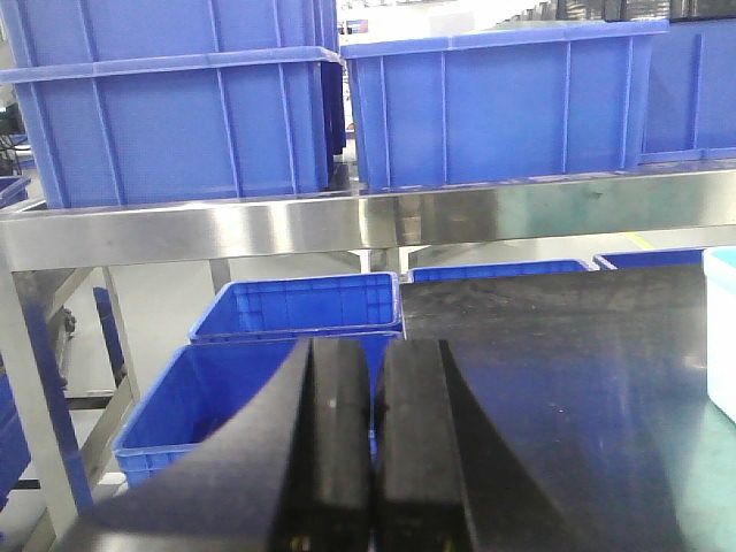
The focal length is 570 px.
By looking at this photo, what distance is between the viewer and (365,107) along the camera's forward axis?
62.4cm

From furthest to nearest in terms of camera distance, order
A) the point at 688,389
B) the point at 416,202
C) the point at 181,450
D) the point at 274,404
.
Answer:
the point at 181,450 → the point at 416,202 → the point at 688,389 → the point at 274,404

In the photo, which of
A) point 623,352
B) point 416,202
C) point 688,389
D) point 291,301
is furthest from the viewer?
point 291,301

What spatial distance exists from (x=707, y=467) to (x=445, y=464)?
1.019ft

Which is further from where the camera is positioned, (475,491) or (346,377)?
(346,377)

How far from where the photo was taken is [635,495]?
301 mm

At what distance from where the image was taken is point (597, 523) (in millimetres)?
284

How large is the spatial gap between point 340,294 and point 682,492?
110.6cm

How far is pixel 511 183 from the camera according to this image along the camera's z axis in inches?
23.12

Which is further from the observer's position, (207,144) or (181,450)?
(181,450)

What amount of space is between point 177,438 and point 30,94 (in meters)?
0.582

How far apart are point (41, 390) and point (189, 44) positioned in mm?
422

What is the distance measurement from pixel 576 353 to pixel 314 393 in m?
0.394

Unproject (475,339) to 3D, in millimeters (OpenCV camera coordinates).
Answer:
(101, 77, 483)

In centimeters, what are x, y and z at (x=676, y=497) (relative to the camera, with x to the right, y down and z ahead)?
(16.5, 12.9, 29.6)

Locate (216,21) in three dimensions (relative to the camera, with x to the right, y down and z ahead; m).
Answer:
(-0.143, -0.233, 0.583)

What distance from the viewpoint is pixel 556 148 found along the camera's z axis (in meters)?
0.636

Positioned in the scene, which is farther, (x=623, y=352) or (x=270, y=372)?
(x=270, y=372)

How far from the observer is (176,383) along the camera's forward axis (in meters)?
0.966

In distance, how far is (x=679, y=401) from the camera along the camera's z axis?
376 mm

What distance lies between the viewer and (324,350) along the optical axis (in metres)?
0.113

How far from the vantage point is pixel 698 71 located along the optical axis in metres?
0.708

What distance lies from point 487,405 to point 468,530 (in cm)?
34.0
